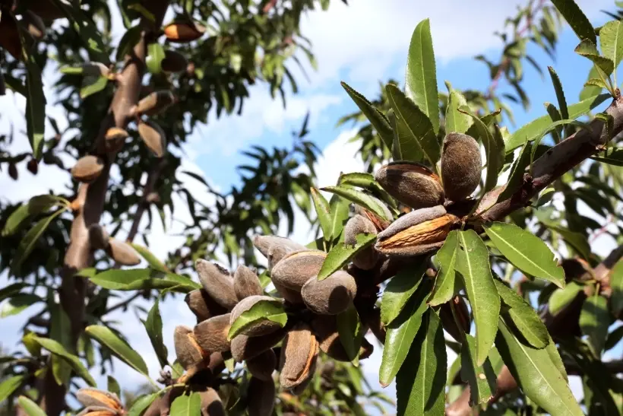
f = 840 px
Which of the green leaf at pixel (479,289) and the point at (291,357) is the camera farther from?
That's the point at (291,357).

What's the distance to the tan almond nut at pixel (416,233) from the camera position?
Depth: 377 millimetres.

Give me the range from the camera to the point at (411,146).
I'd estimate 407 millimetres.

